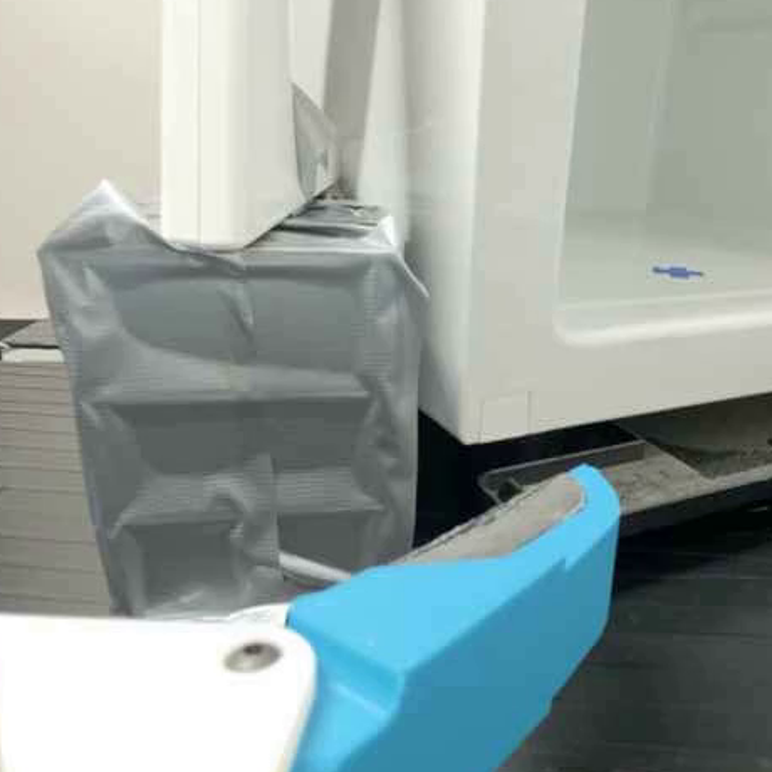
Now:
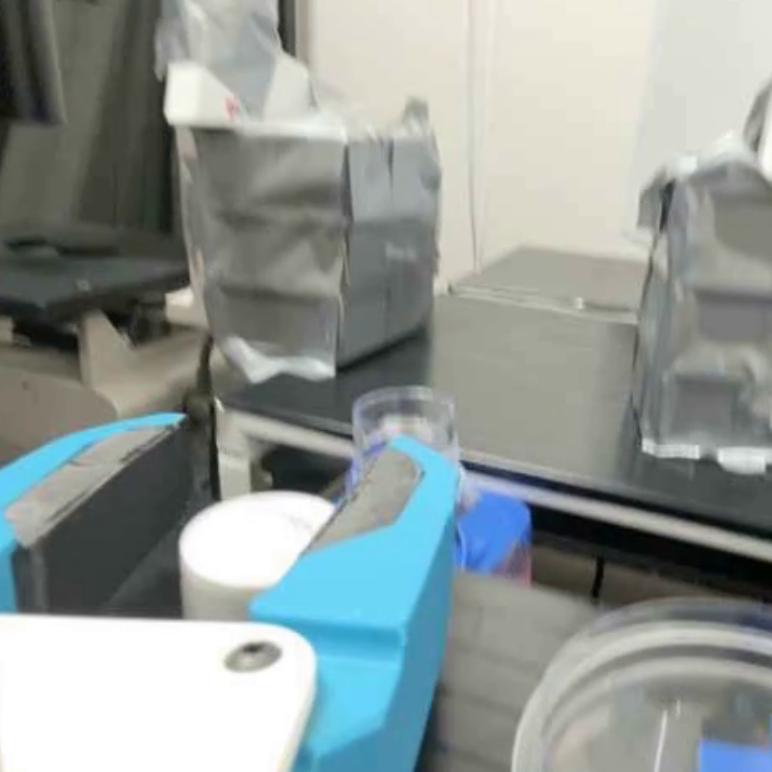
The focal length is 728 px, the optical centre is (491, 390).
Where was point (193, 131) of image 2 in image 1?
out of view
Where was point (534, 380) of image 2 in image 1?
[19, 513]
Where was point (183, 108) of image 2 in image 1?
out of view
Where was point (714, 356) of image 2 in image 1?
[177, 491]
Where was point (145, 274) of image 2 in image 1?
out of view
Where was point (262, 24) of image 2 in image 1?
out of view
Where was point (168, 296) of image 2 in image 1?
out of view
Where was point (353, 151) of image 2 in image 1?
out of view
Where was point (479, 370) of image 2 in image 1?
out of view
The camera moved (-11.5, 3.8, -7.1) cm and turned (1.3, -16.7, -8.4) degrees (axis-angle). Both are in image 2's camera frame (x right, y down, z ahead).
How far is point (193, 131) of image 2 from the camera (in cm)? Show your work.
Match in image 1: out of view, so can't triangulate
Depth ~ 35.3 cm
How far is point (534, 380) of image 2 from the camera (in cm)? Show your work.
Match in image 1: (19, 513)
Lens distortion: small
Without the rotation = (19, 513) rotated by (-1.3, 16.7, 8.4) degrees = (266, 466)
Shift in x = 266 - 534 = -268 px
Pixels from centre = 266 - 491 = -225 px
Depth = (focal length * move right - pixels from centre * move ahead) / shift = (728 * (-11.5) - (-225) * (-7.1)) / (-268) = (-8372 - 1597.5) / (-268) = -9969.5 / (-268) = 37.2 cm
